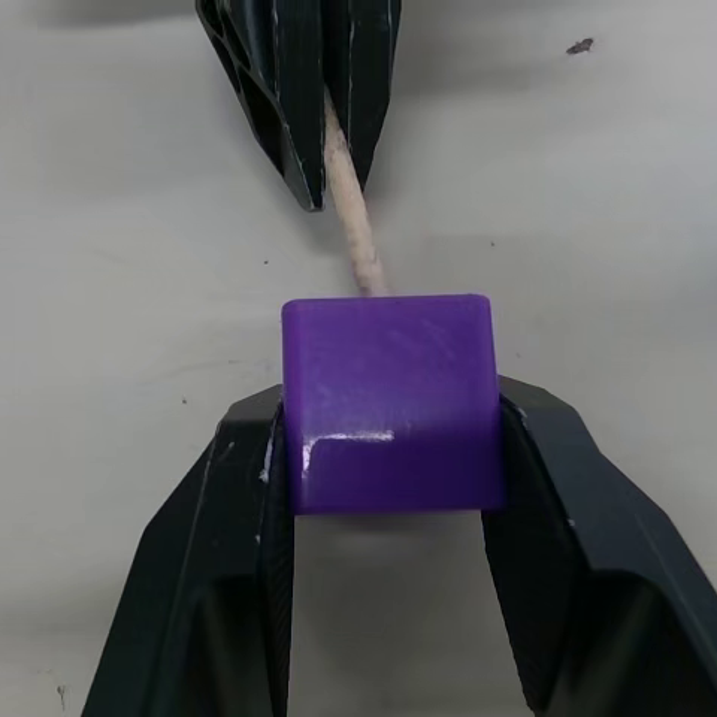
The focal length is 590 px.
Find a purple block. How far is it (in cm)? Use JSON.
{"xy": [392, 395], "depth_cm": 7.8}
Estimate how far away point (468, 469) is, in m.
0.075
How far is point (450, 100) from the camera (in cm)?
12.6
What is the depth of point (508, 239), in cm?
11.5
